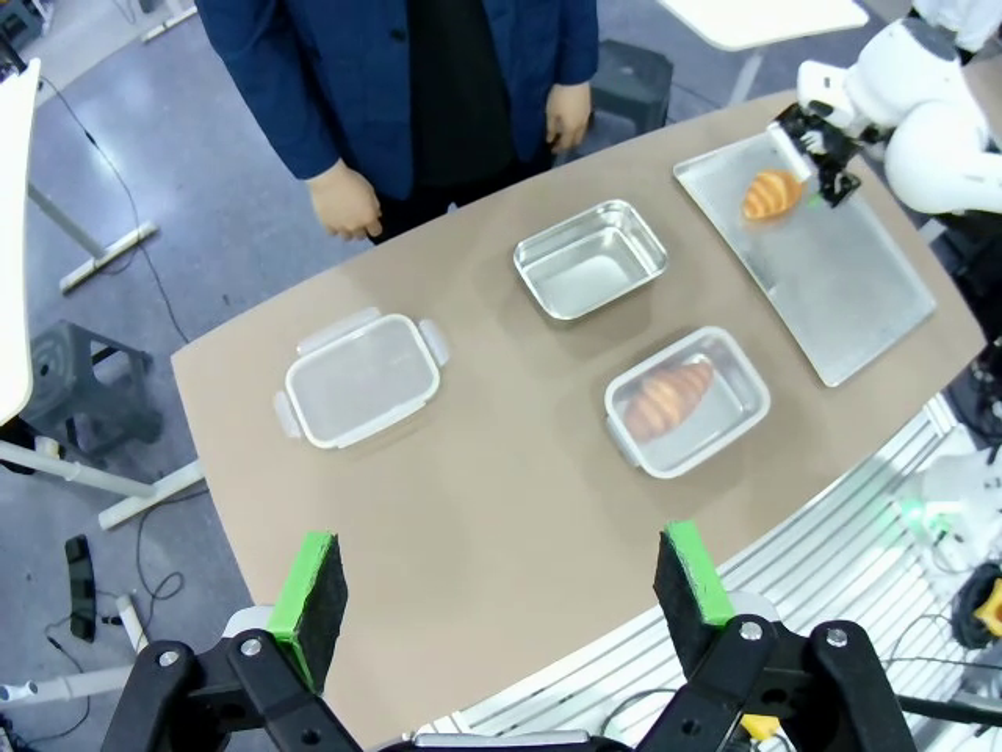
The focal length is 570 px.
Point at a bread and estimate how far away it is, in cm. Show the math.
Position in the image: (669, 395)
Edge pixels: (649, 374), (685, 417)
Apparent span = sqrt((685 - 649)^2 + (417 - 374)^2) = 56 px
True span ≈ 7.0 cm
Depth = focal length * true span / apparent span = 570 * 7.0 / 56 = 71.2 cm
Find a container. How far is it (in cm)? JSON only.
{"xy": [736, 400], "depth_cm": 69.5}
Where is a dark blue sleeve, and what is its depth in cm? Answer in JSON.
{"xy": [252, 35], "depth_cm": 49.0}
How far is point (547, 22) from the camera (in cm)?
62.2
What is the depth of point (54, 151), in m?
2.022
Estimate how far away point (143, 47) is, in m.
2.247
